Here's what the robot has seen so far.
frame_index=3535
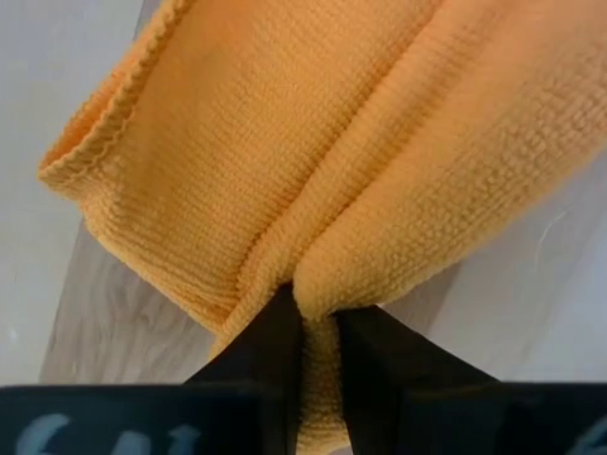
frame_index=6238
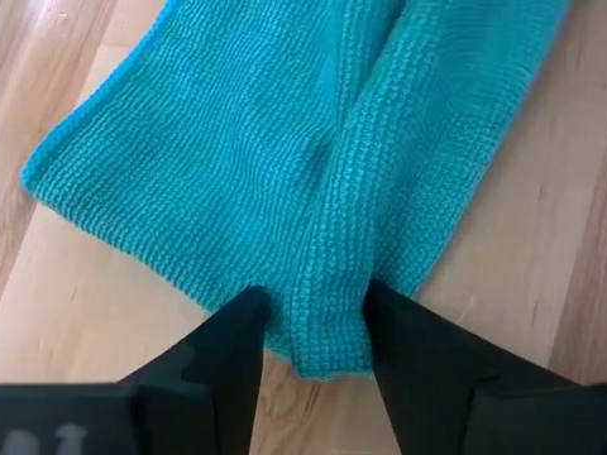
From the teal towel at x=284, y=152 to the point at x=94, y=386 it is 9 cm.
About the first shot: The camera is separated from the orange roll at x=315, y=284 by 9 cm.
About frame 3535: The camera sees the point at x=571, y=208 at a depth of 10 cm.
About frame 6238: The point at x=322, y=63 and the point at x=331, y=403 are 9 cm apart.
